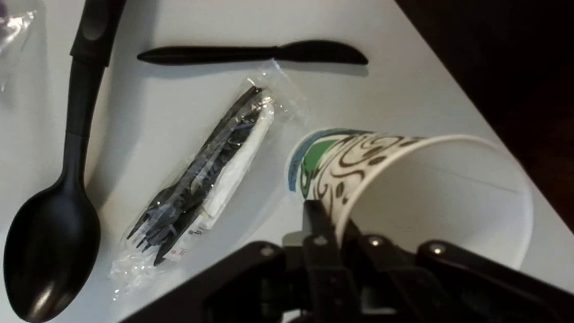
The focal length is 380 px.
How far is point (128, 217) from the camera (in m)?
0.296
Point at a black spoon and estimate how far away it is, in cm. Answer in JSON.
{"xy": [51, 253], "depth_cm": 27.3}
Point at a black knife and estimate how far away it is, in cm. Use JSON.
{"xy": [255, 53], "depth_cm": 26.4}
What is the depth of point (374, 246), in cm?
12.5
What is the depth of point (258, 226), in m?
0.304
